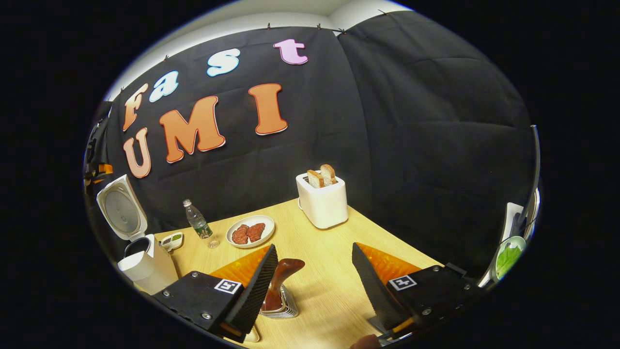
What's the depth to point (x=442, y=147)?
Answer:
48.2 cm
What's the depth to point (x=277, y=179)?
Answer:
79.9 cm
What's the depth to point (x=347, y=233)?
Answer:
44.9 cm
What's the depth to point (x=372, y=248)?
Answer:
11.9 cm
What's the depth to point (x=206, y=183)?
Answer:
66.8 cm
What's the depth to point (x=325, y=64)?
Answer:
68.0 cm
